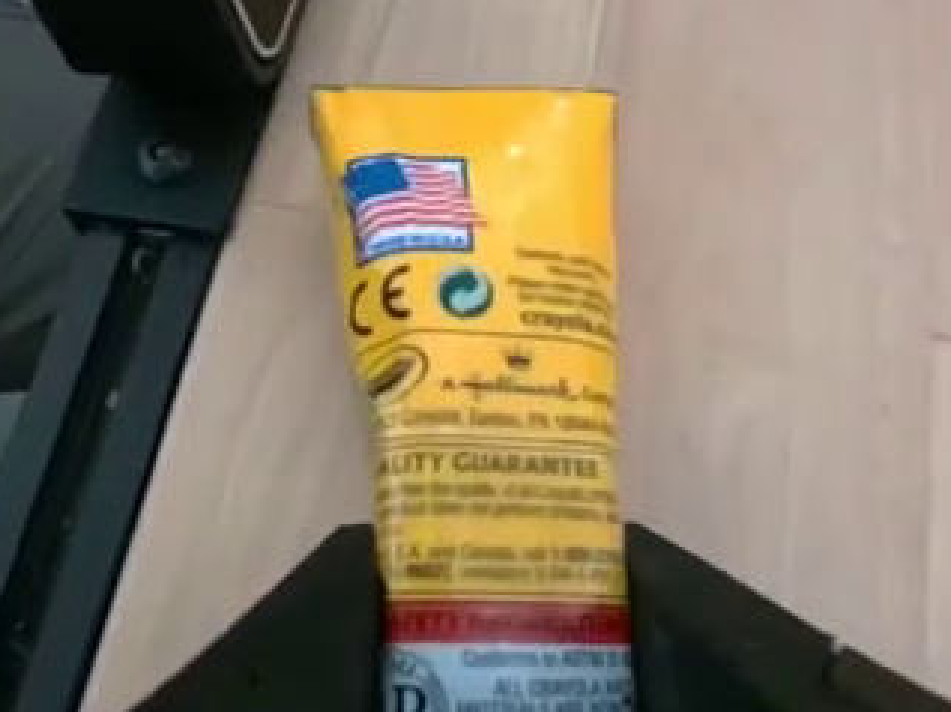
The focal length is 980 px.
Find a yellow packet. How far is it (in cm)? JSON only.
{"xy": [468, 169], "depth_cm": 10.0}
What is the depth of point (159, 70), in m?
0.121
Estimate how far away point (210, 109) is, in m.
0.123
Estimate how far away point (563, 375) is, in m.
0.094
